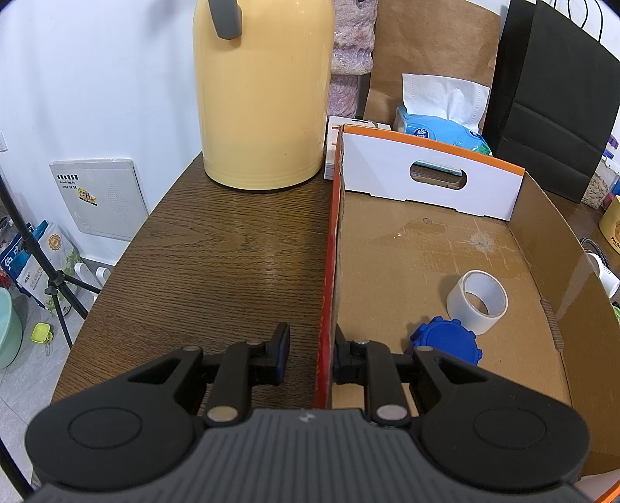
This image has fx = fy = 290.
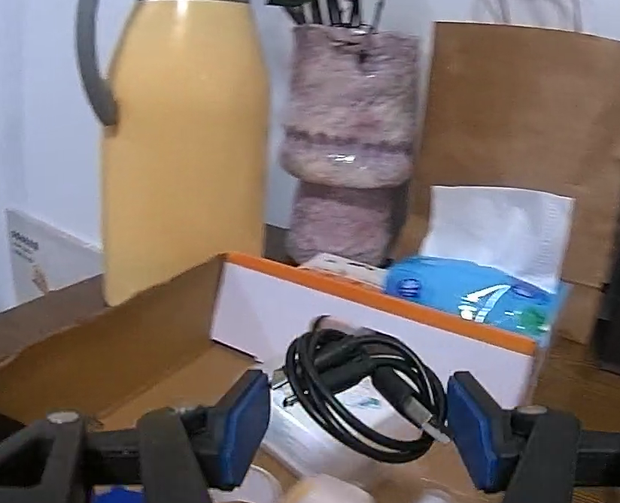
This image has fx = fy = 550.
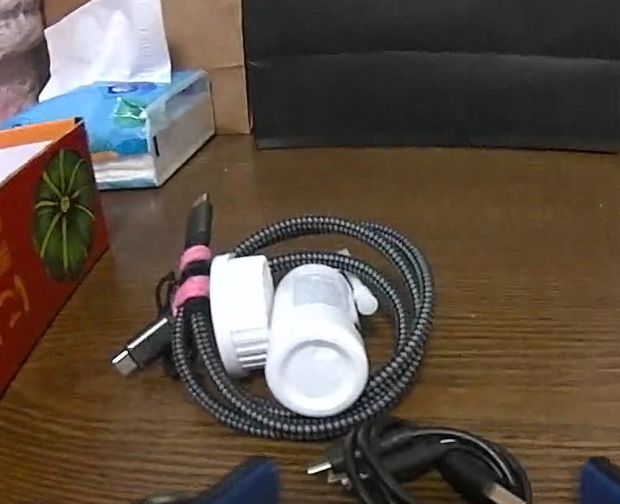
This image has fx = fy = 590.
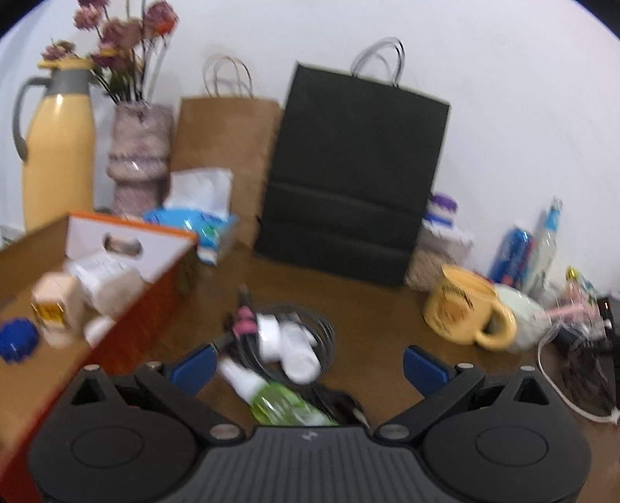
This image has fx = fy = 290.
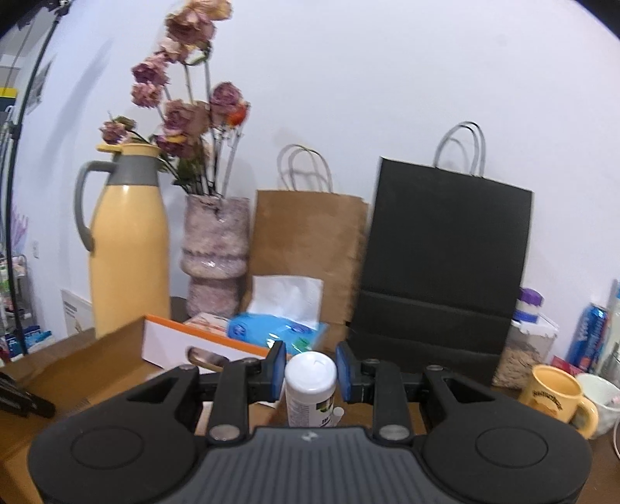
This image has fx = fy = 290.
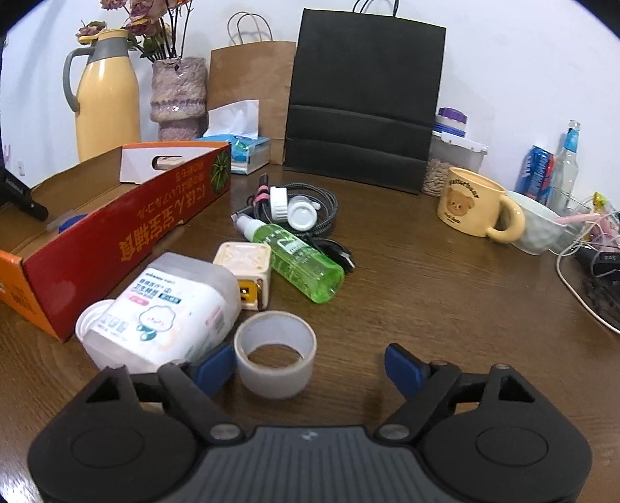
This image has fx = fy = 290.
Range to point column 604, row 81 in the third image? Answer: Roughly 13.6 inches.
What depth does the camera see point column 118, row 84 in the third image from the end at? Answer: It's roughly 14.1 inches from the lens.
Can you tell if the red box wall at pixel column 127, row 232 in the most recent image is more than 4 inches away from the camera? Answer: Yes
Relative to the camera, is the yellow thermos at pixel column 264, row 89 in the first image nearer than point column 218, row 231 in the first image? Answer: Yes
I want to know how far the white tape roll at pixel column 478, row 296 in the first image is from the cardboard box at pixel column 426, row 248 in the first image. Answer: approx 2.7 inches
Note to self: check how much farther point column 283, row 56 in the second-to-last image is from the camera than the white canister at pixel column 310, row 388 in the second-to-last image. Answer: Looks like 15.0 inches.
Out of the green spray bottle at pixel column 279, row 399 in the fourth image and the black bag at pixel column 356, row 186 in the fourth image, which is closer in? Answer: Looks like the green spray bottle.
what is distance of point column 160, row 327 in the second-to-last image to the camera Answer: Somewhere near 13.8 inches.
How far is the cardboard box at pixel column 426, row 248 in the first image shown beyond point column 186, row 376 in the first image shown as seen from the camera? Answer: Close to 7.2 inches.
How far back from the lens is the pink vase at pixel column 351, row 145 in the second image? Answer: Somewhere near 20.0 inches.
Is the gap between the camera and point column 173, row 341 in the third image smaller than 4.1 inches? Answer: No
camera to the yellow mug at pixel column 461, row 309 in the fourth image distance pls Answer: I'd estimate 13.6 inches.
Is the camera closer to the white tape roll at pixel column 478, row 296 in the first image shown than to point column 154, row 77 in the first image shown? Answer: Yes
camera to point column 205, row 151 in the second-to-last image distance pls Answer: Around 18.7 inches.
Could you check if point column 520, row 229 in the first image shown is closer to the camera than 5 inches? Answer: No
